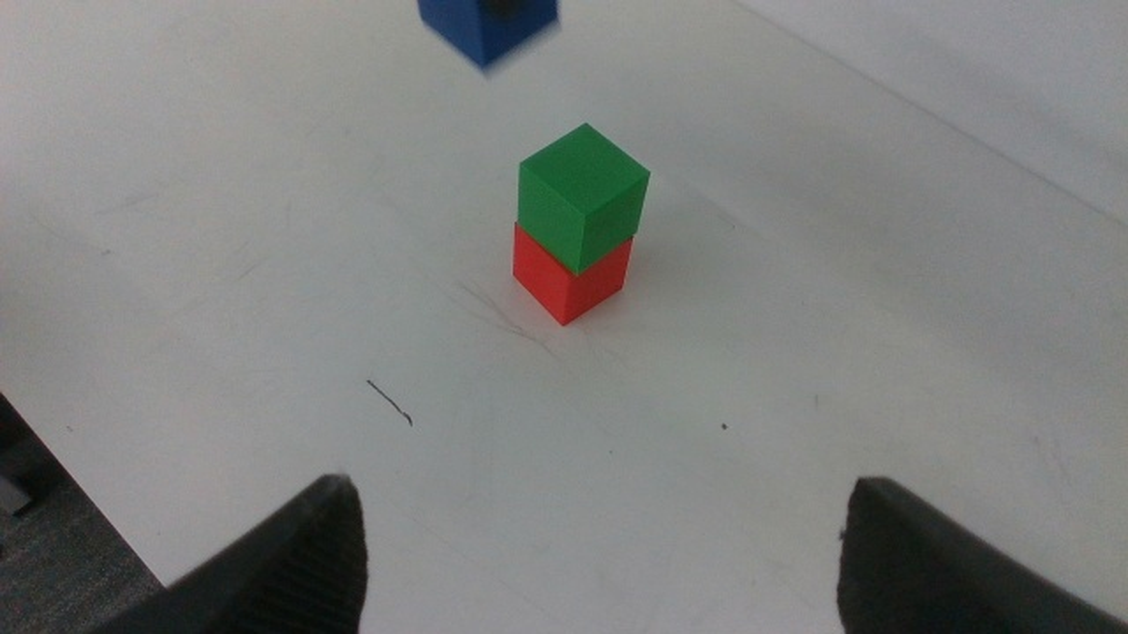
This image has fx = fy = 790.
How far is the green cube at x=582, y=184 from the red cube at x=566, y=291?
7.3 centimeters
